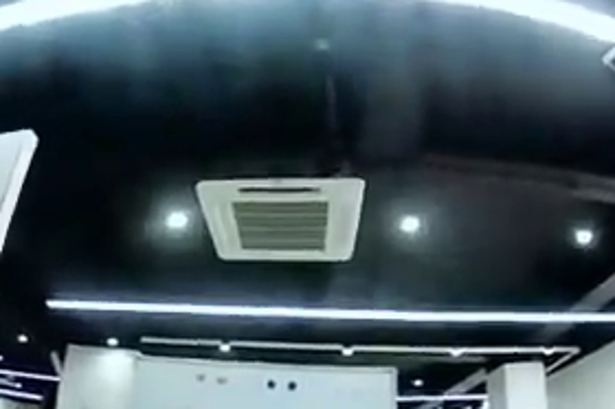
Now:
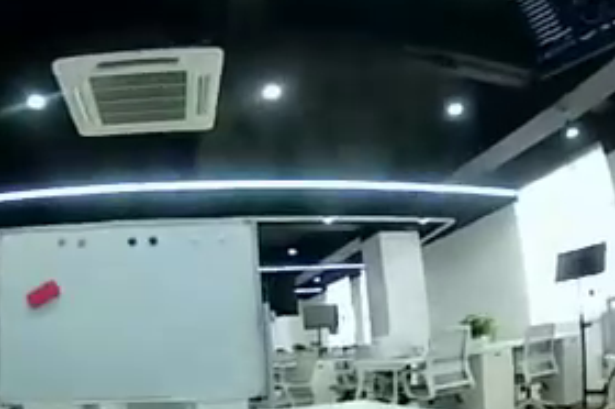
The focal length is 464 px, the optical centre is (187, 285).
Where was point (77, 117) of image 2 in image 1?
[218, 240]
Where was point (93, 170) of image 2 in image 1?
[227, 290]
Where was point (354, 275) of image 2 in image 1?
[476, 406]
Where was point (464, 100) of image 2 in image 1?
[593, 225]
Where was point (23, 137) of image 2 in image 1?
[161, 251]
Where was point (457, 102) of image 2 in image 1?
[587, 228]
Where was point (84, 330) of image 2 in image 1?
out of view
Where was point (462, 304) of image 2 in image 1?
out of view
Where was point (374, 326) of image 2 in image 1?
out of view
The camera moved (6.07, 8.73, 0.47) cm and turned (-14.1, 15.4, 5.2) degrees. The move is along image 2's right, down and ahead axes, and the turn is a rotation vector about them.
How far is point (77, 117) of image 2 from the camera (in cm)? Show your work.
Same point in image 1: (218, 240)
Lens distortion: too large to triangulate
Depth by eye ≈ 276.8 cm
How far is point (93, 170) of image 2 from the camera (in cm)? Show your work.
Same point in image 1: (227, 290)
Lens distortion: small
With the camera's turn undone = (227, 290) rotated by (14.1, -15.4, -5.2) degrees = (95, 174)
Parallax in y = 174 - 170 = 4 px, too small to triangulate
Depth by eye ≈ 428.1 cm
